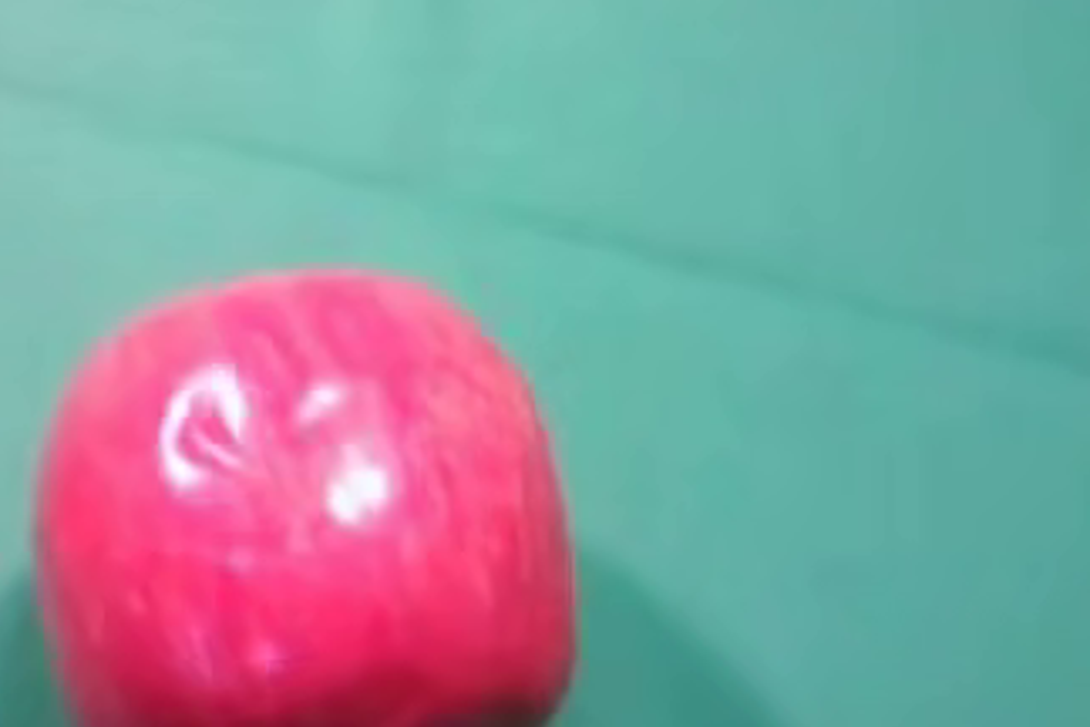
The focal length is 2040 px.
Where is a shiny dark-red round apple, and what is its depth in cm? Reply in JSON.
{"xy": [311, 573], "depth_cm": 21.8}
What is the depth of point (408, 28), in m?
0.330
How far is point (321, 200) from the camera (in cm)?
31.9
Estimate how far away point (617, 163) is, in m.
0.325
